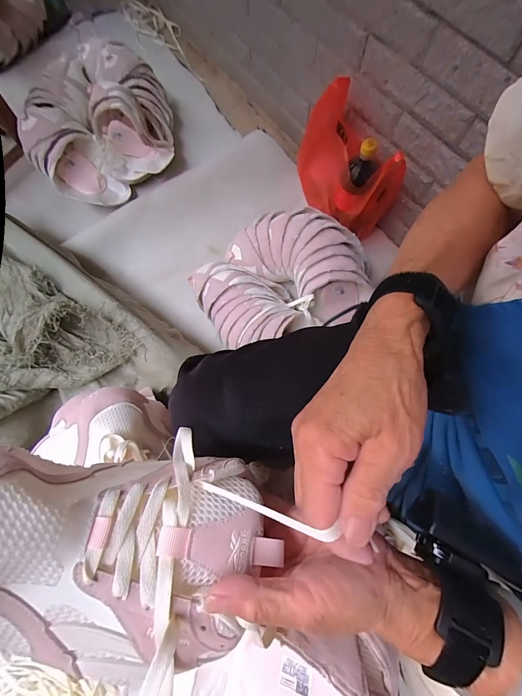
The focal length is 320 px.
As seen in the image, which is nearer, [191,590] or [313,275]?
[191,590]

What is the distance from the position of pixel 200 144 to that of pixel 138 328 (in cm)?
65.8

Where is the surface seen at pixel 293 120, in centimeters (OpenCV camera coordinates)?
(9.1, -63.0, 89.5)

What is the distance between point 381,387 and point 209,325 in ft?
2.210

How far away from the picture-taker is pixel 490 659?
0.180 metres

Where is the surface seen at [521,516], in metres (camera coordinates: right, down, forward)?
(0.190, 0.123, 0.236)

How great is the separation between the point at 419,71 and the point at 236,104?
2.336 ft

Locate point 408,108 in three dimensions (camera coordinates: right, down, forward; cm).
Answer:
(26.9, -43.8, 59.0)

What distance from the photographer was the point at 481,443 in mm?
257

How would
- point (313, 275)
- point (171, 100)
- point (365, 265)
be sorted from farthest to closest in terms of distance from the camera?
point (171, 100)
point (365, 265)
point (313, 275)

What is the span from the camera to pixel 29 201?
0.986 metres

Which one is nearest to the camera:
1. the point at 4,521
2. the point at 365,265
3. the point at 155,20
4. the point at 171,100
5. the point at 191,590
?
the point at 4,521

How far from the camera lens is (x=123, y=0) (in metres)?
1.217

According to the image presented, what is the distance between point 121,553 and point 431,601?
0.609 ft

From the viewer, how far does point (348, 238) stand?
697 mm

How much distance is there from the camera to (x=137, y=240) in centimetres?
90.0

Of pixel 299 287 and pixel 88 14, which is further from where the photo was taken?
pixel 88 14

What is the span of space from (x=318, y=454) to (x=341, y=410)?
0.025 metres

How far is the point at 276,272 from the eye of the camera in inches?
29.67

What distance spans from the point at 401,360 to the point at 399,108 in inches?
25.71

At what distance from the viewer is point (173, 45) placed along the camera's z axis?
113.6cm

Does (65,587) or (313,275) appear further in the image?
(313,275)

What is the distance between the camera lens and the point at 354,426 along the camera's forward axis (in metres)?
0.165
